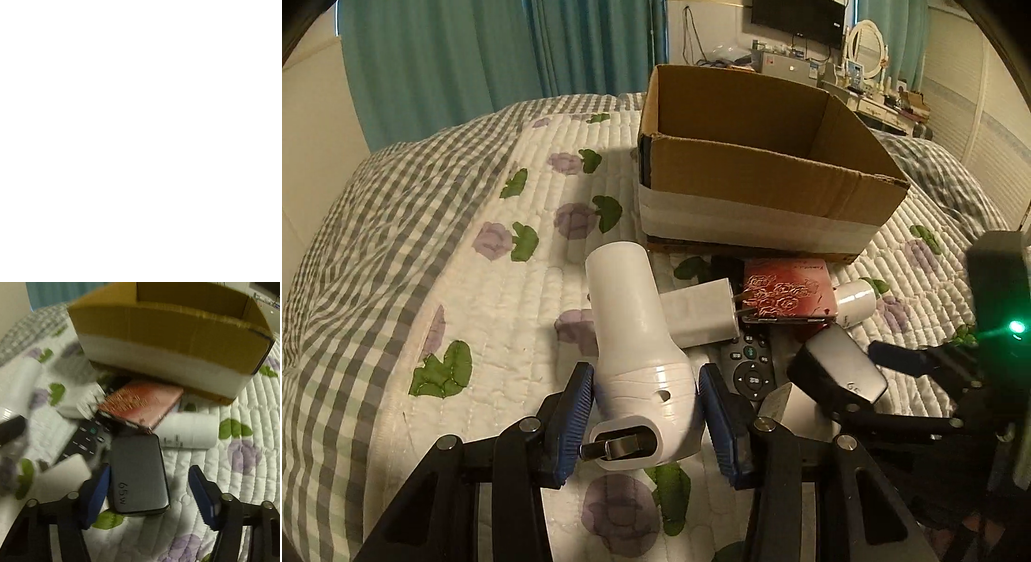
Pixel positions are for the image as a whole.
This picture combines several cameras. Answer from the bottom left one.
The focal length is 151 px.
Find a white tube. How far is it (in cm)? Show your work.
Location: (187, 432)
Opposite edges: (185, 448), (187, 411)
Apparent span = sqrt((187 - 185)^2 + (448 - 411)^2) = 37 px
True span: about 3.5 cm
Distance = focal length * true span / apparent span = 151 * 3.5 / 37 = 14.3 cm
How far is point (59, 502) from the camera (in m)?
0.06
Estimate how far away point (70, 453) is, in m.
0.13
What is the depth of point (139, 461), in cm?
11.0
